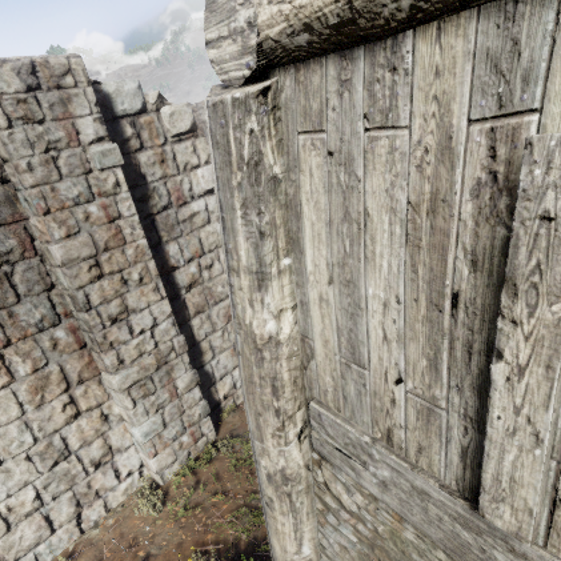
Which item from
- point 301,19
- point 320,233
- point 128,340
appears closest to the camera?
point 301,19

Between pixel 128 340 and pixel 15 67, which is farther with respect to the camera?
pixel 128 340

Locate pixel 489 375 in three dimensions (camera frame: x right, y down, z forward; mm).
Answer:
(858, 399, 1776)

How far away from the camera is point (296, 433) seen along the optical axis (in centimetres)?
306

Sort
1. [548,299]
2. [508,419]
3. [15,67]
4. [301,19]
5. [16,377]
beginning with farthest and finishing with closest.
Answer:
[16,377], [15,67], [301,19], [508,419], [548,299]

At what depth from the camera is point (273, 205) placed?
2.50m

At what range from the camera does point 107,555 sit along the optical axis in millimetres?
5571

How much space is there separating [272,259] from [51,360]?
4.54 metres

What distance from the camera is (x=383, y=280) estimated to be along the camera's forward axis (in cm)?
212

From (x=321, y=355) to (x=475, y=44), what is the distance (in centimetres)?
178

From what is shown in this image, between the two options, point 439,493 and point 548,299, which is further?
point 439,493

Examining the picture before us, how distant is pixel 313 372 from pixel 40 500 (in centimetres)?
515

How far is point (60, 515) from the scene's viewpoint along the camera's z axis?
5799mm

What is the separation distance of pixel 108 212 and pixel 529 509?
5.60m

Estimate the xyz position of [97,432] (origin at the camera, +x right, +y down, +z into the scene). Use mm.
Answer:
(-2805, 2346, 6196)

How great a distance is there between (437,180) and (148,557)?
19.9 feet

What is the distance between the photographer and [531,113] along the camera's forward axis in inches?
56.2

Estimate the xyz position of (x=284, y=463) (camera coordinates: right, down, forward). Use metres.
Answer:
(0.03, 1.39, 3.11)

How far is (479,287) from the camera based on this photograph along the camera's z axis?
68.0 inches

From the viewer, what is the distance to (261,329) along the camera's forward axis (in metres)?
2.73

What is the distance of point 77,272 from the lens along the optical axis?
5492 mm

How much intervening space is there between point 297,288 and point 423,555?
1777 millimetres

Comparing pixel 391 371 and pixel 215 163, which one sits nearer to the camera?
pixel 391 371
